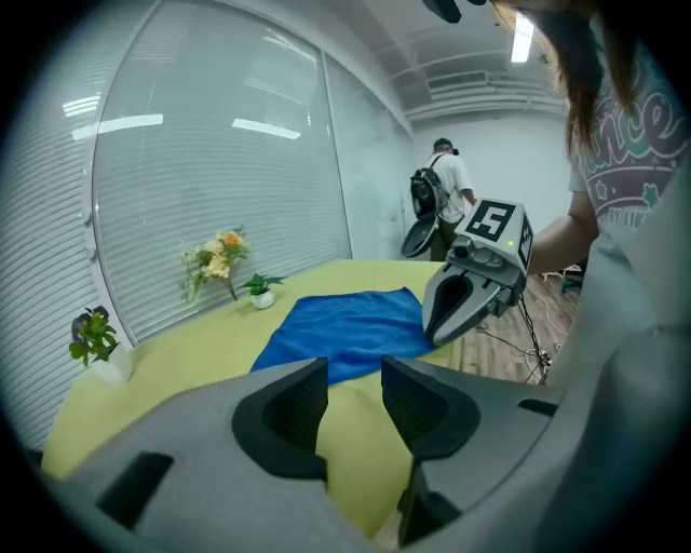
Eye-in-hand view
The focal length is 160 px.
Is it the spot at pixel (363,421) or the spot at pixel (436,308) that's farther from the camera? the spot at pixel (436,308)
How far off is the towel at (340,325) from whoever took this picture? 29cm
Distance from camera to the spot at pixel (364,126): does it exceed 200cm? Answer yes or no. no
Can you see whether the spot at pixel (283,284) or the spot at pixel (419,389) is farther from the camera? the spot at pixel (283,284)
